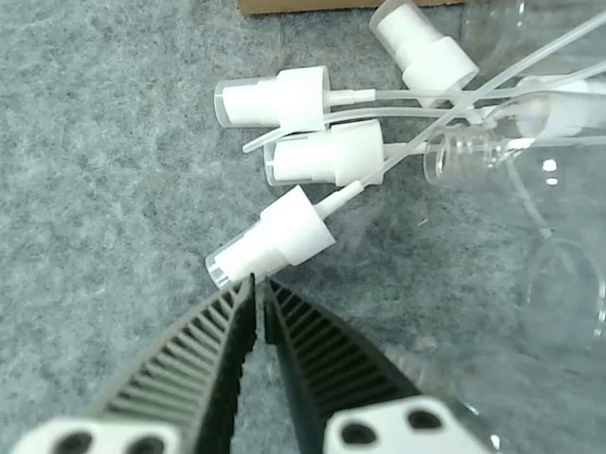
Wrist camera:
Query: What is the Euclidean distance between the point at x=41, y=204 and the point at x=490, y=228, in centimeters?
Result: 16.0
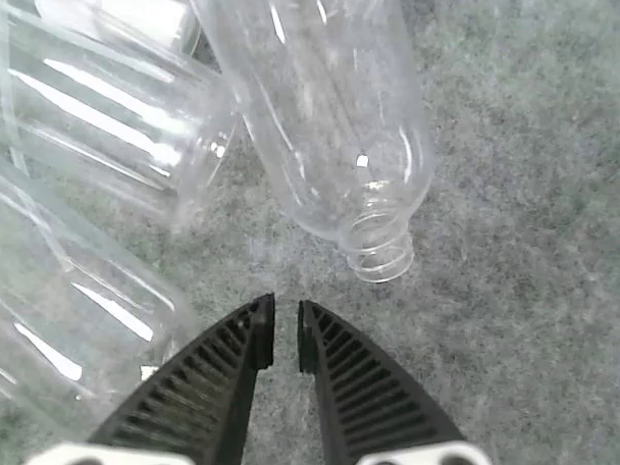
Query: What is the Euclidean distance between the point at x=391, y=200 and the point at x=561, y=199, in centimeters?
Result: 6.0
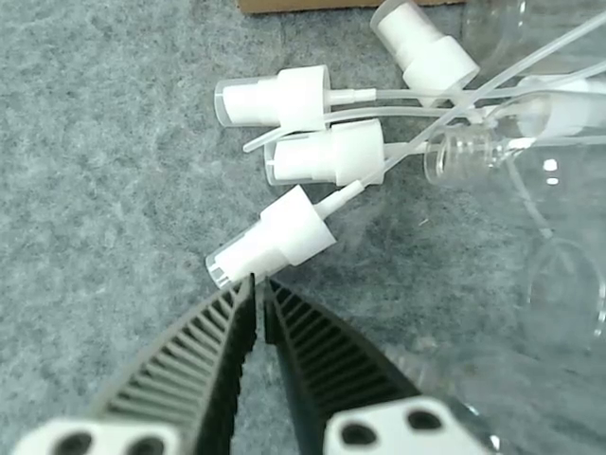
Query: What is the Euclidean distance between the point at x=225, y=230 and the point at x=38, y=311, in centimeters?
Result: 7.2
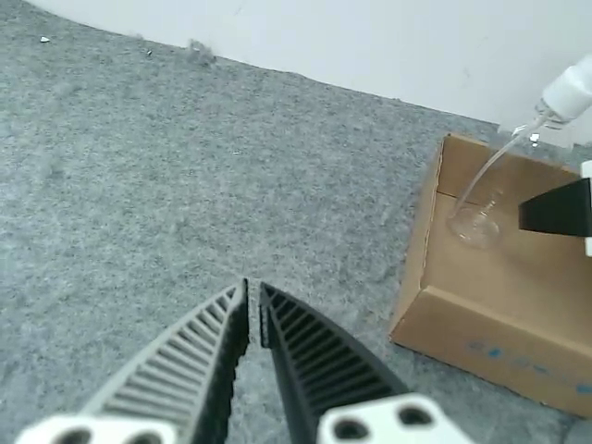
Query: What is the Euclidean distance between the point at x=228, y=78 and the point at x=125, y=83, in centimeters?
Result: 9.5
